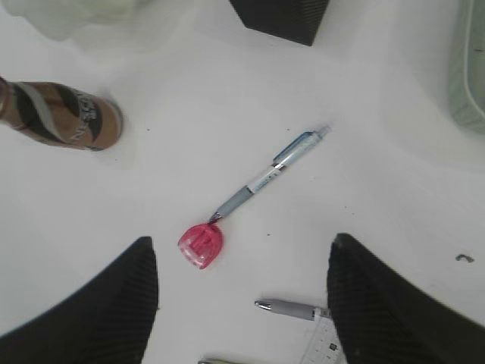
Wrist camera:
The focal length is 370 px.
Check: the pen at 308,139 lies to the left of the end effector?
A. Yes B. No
B. No
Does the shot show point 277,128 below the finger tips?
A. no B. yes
A. no
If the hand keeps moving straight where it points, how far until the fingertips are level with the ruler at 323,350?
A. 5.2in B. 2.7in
A. 5.2in
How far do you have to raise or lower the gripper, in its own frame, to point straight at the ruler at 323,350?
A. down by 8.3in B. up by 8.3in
A. down by 8.3in
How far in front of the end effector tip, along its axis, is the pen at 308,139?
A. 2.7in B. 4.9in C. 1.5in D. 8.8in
D. 8.8in
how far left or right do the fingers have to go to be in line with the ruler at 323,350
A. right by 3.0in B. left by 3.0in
A. right by 3.0in
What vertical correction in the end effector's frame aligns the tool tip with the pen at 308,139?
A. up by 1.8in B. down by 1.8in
B. down by 1.8in
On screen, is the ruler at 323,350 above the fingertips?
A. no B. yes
A. no
